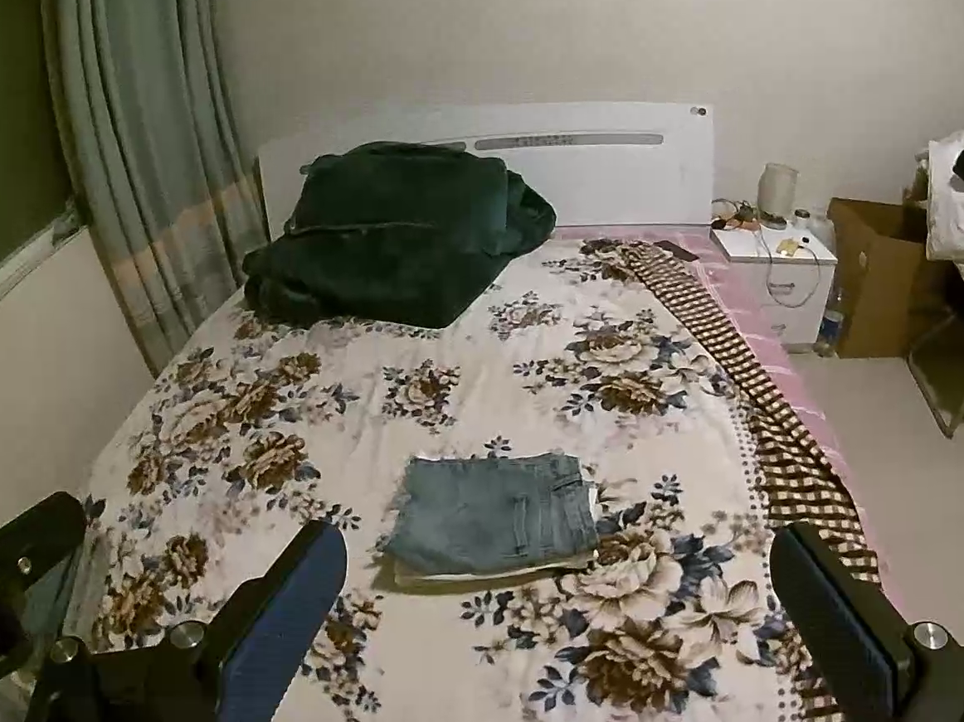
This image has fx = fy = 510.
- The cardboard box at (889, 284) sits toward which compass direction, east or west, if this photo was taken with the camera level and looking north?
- East
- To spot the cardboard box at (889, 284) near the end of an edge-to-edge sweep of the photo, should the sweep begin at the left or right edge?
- Left
